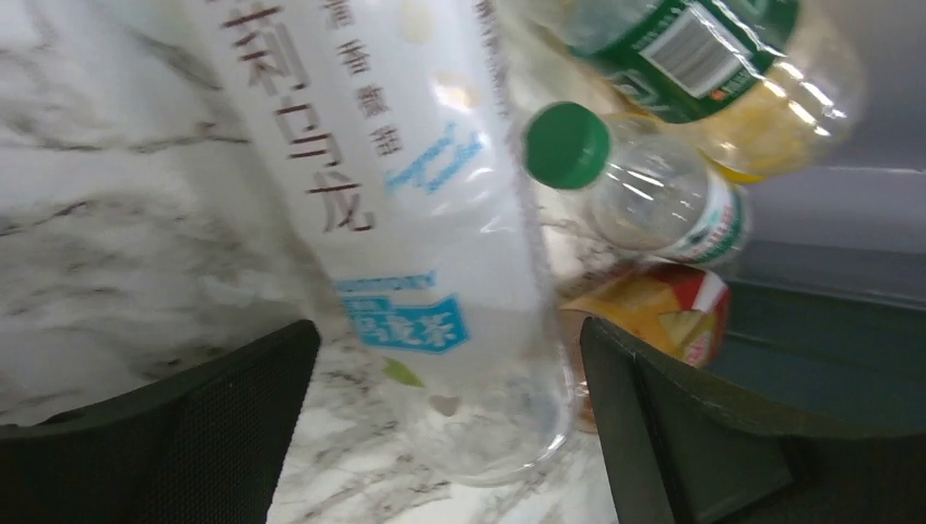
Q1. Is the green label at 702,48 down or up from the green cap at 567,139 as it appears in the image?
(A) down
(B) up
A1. B

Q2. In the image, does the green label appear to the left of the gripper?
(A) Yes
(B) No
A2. B

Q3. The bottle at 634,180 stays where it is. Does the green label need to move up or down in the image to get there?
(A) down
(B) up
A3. A

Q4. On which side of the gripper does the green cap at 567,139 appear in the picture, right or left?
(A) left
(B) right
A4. B

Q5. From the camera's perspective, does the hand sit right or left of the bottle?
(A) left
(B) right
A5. A

